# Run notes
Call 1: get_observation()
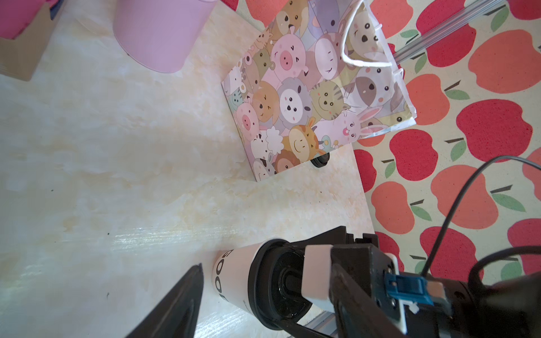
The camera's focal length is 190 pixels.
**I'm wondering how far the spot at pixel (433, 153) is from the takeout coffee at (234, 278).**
78.9 centimetres

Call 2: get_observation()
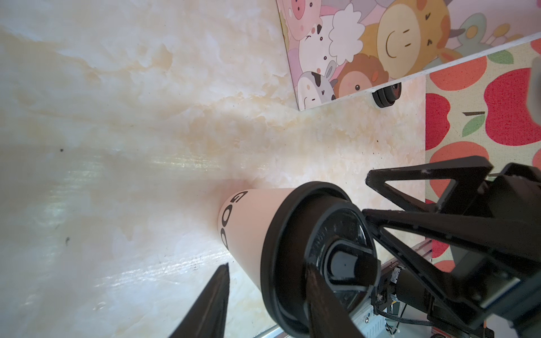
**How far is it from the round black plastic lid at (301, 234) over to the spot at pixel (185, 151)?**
13.1 centimetres

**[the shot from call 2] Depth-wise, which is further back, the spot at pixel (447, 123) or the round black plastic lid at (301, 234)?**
the spot at pixel (447, 123)

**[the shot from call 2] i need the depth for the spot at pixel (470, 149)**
56.3 centimetres

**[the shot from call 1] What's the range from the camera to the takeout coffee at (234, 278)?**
22.6 centimetres

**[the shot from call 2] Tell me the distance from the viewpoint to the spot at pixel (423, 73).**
16.4 centimetres

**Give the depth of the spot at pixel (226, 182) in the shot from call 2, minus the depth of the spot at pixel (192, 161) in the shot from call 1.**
-10.5 centimetres

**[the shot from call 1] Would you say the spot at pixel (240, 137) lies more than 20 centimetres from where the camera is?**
yes

